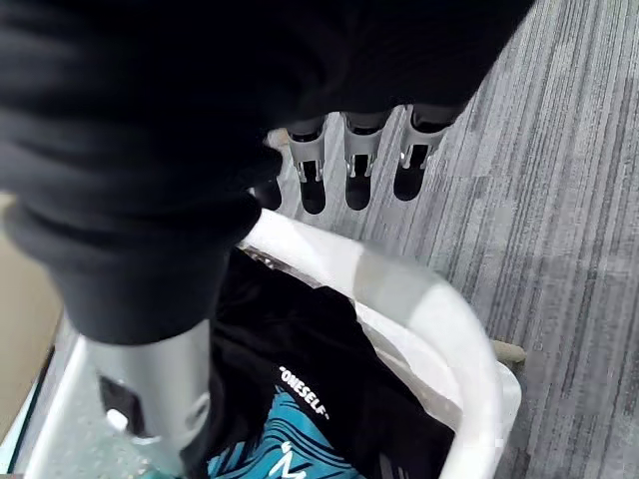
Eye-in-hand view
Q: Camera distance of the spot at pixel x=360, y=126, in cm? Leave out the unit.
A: 12.1
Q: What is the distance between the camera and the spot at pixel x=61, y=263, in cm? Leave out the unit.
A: 4.7
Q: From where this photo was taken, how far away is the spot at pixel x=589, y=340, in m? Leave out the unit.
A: 0.419
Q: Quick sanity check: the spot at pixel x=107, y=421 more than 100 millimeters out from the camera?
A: Yes
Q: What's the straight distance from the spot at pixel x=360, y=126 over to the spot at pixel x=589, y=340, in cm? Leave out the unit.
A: 49.3
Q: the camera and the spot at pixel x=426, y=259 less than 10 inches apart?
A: No
